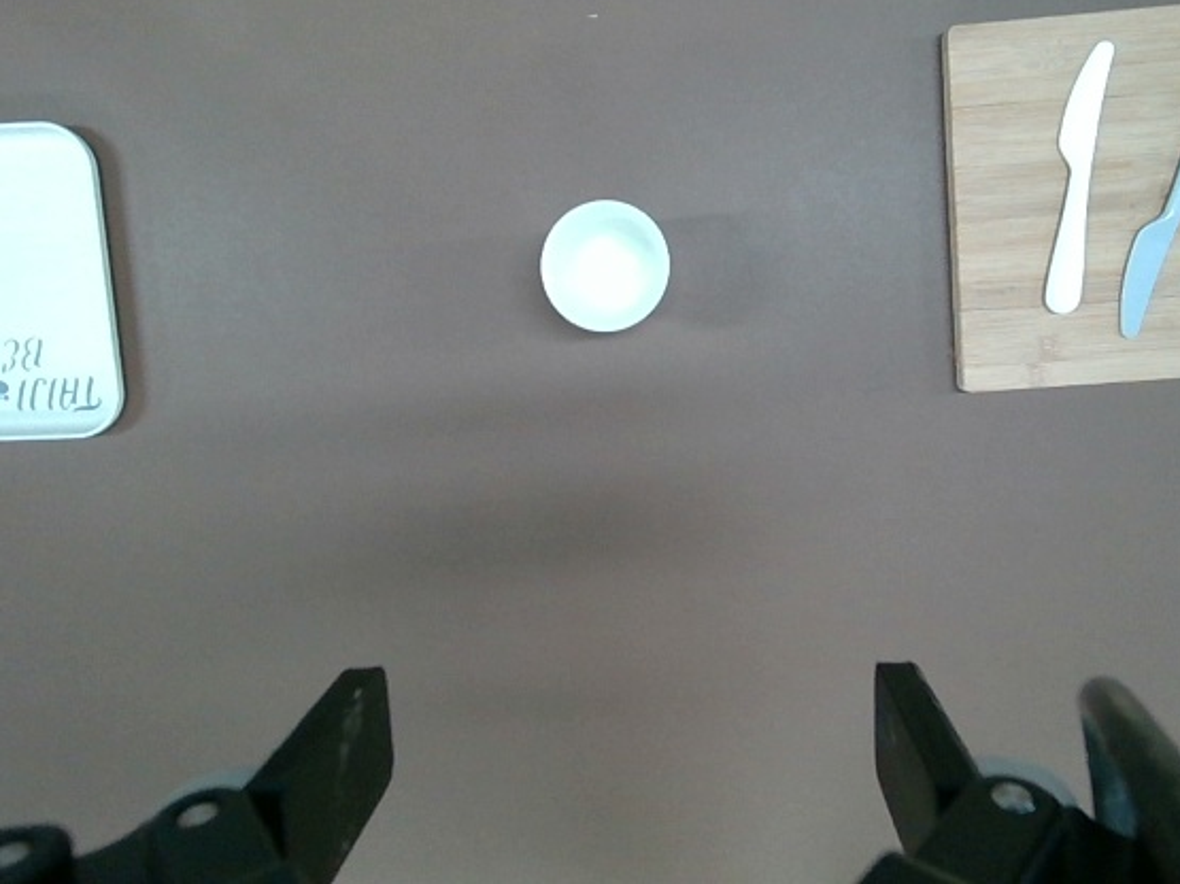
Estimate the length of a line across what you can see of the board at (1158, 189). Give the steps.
True size ~ 23.7 cm
Opposite edges: (1146, 10), (1171, 376)
Apparent size = sqrt((1171 - 1146)**2 + (376 - 10)**2) = 367 px
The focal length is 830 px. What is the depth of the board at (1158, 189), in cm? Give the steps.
Distance = focal length * true size / apparent size = 830 * 23.7 / 367 = 53.6 cm
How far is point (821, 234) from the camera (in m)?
0.557
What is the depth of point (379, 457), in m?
0.587
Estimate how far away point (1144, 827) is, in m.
0.097
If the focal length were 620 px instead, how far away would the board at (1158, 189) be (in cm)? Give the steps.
Distance = focal length * true size / apparent size = 620 * 23.7 / 367 = 40.0 cm
